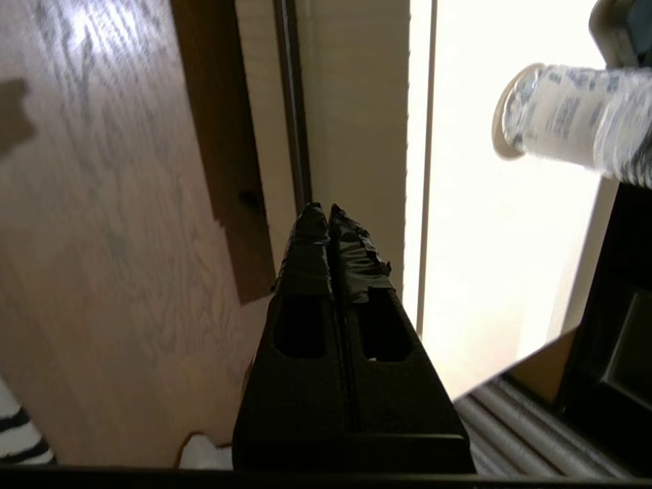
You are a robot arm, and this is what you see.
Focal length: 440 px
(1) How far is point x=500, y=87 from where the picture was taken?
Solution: 35.6cm.
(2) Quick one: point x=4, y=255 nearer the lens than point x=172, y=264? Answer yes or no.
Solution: Yes.
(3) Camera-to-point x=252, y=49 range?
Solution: 50.4cm.
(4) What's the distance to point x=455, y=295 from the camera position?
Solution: 43.6cm.
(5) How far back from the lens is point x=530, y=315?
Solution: 53.9cm.
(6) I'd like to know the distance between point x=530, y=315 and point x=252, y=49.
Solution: 45.0cm.
